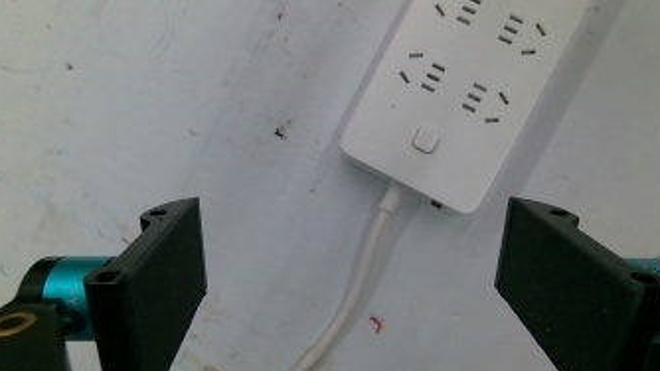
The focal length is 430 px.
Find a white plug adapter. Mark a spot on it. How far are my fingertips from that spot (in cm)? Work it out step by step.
Where the fingertips would meet: pixel (350, 249), depth: about 11.4 cm
White plug adapter: pixel (481, 38), depth: about 23.5 cm
Forward = object depth - fingertip depth = 23.5 - 11.4 = 12.1 cm
Right of the fingertips: about 8.2 cm
Down from the fingertips: about -10.8 cm
Straight-line distance = sqrt(forward^2 + right^2 + down^2) = sqrt(12.1^2 + 8.2^2 + (-10.8)^2) = 18.2 cm
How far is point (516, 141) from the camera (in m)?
0.260
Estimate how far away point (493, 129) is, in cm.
23.4
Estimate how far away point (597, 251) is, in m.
0.081
